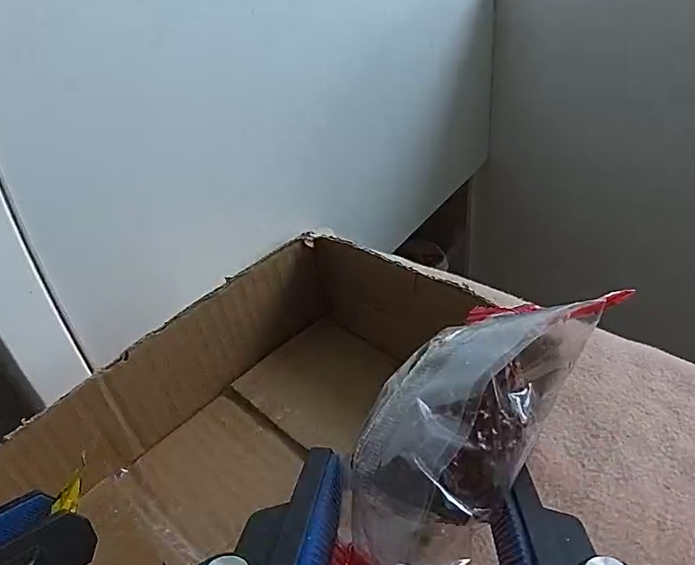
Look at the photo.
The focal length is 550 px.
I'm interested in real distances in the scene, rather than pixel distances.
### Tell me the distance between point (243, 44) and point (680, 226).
0.596 m or so.

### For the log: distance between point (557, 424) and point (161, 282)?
Straight line: 0.264 m.

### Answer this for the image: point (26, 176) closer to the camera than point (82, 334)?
Yep

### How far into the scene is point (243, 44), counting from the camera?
0.348 m or so.

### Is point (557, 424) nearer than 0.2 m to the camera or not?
Nope

